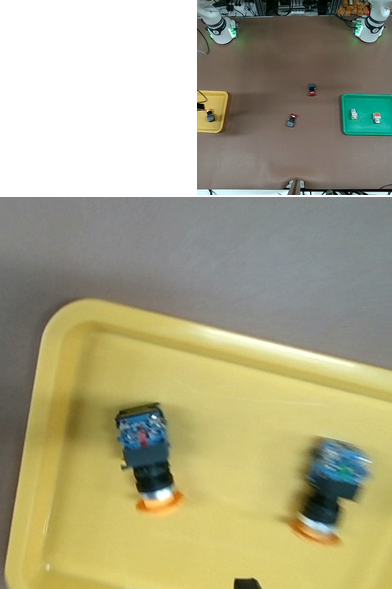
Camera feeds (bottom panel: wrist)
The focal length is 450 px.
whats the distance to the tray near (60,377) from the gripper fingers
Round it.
8 inches.
